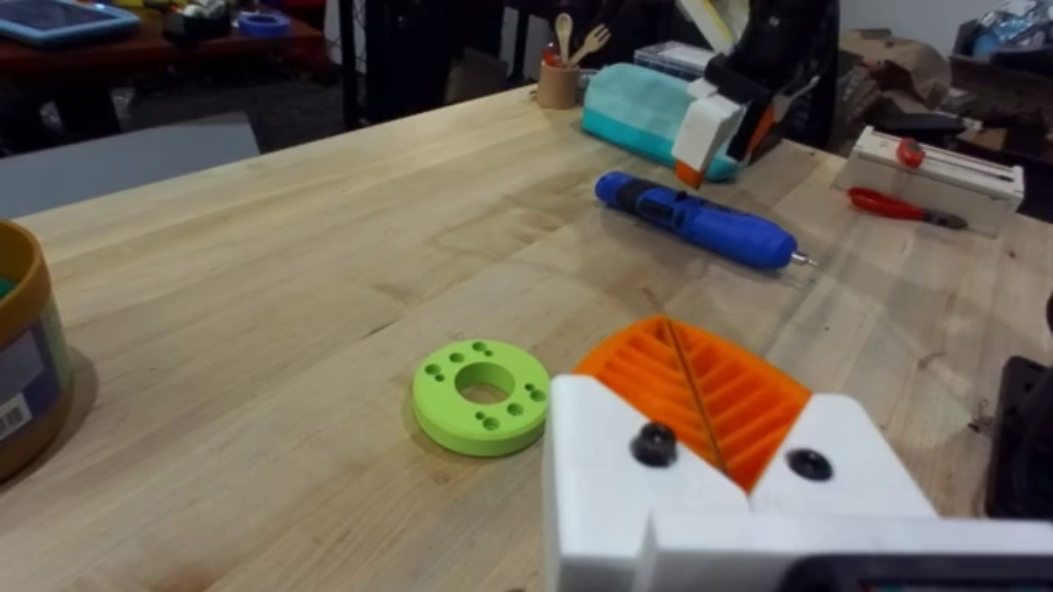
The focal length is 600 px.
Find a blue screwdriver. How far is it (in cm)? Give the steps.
Pixel: (700, 221)
Edge pixels: (596, 184), (793, 256)
Size in the image = sqrt((793 - 596)^2 + (256 - 184)^2) = 210 px
Actual size ≈ 19.6 cm
Distance from the camera = focal length * actual size / size in the image = 600 * 19.6 / 210 = 56.0 cm
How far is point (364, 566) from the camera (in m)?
0.285
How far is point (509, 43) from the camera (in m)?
2.261
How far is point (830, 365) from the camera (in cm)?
44.6
